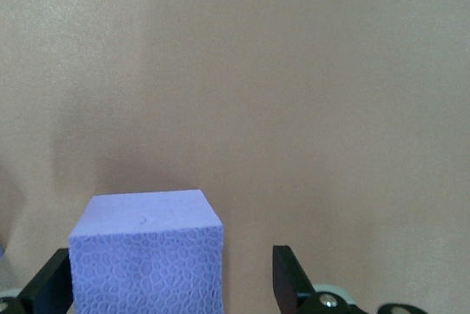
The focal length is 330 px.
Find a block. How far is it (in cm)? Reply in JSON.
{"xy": [145, 249], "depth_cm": 12.6}
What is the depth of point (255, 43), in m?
0.19
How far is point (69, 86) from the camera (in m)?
0.18
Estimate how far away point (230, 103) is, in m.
0.19
